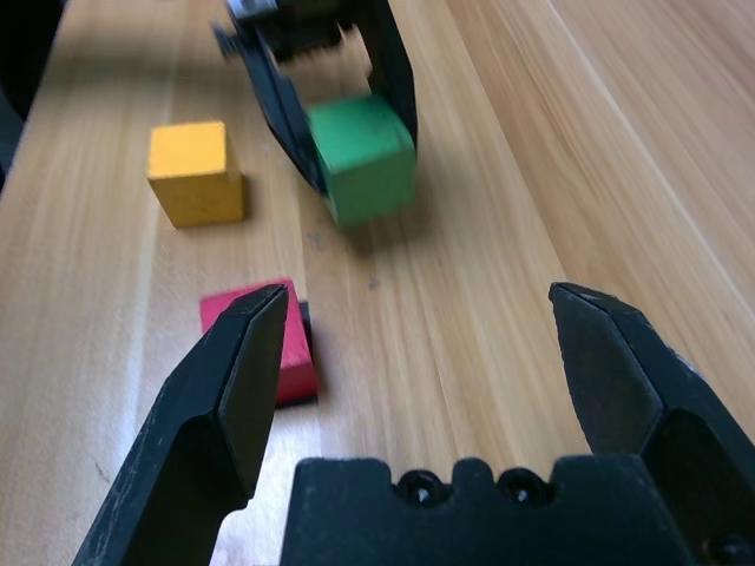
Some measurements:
If someone viewed this photo upside down, would the red block at (297, 382) look higher than the green block at (366, 146) to them?
Answer: Yes
A horizontal scan of the image sees the yellow block at (195, 179) before the green block at (366, 146). At which edge, right or left, does the scan finish?
Answer: Right
